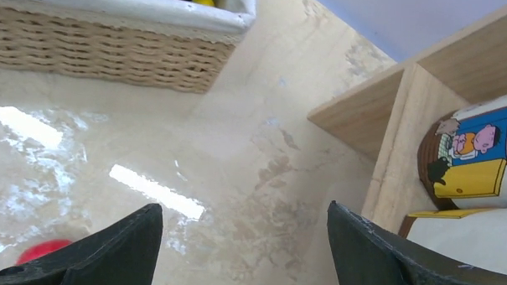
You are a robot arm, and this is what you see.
Is the printed-label jar at column 467, row 157 leftward or rightward of the gripper? Answer: right
distance camera the printed-label jar at column 467, row 157
In millimeters, please. Answer: 268 millimetres
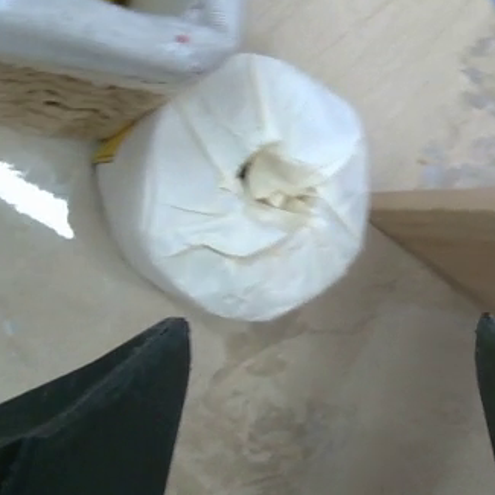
Is the roll at column 235, row 185 leftward or rightward of the gripper? Answer: left
distance camera the roll at column 235, row 185
In millimeters, please. Answer: 247 millimetres
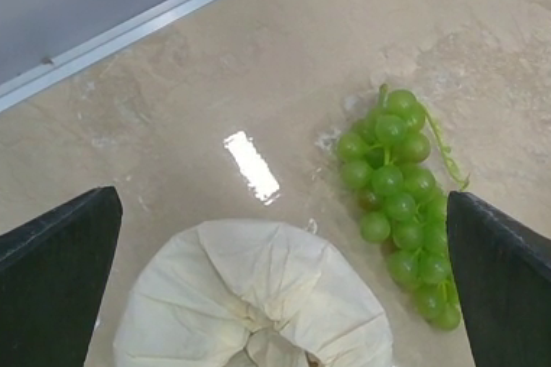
Is the cream roll at column 252, row 350 leftward or rightward of the gripper? Answer: left
distance camera the cream roll at column 252, row 350
In millimeters, please. Answer: 236 millimetres
